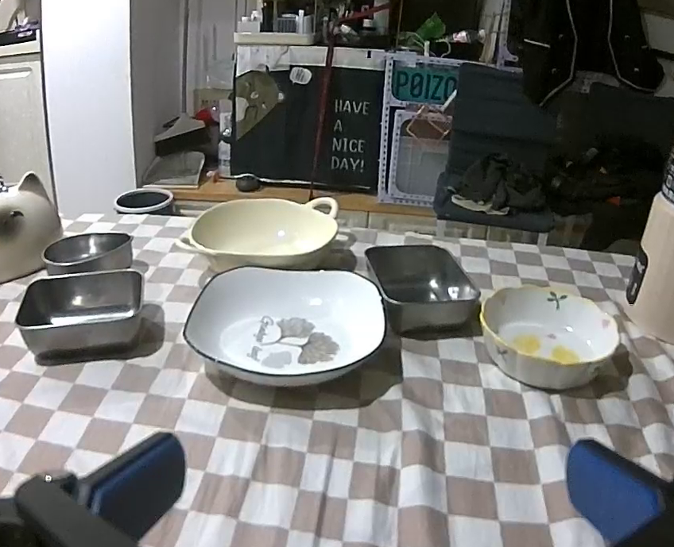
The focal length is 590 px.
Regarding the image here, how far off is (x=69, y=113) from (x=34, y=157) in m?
0.30

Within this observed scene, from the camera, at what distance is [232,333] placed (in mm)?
578

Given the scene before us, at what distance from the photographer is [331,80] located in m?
2.17

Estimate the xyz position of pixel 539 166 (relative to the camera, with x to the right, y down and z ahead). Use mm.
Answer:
(710, -387, 1984)

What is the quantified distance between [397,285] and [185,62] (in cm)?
222.6

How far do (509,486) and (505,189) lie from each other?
1585 mm

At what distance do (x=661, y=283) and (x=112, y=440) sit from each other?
0.57 m

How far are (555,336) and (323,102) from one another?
1800 mm

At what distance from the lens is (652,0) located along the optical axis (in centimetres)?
177.4

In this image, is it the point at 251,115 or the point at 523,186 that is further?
the point at 251,115

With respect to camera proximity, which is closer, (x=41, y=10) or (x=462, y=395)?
(x=462, y=395)

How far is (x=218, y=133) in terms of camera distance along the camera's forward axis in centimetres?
249.8

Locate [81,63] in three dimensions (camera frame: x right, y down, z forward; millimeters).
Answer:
(-1034, -849, 2116)

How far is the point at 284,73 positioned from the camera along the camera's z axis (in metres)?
2.19

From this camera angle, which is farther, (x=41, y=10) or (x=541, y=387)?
(x=41, y=10)

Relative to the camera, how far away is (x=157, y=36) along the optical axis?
7.450 ft

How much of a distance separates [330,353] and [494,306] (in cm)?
17.9

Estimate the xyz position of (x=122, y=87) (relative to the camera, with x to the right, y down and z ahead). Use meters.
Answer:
(-0.852, -0.739, 2.153)

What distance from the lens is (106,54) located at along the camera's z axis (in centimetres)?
209.4

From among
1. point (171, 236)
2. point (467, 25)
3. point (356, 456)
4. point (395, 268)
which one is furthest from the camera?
point (467, 25)

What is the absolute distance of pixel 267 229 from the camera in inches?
30.44

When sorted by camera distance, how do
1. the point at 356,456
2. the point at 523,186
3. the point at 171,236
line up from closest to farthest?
1. the point at 356,456
2. the point at 171,236
3. the point at 523,186

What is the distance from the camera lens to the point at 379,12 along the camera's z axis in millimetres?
2135
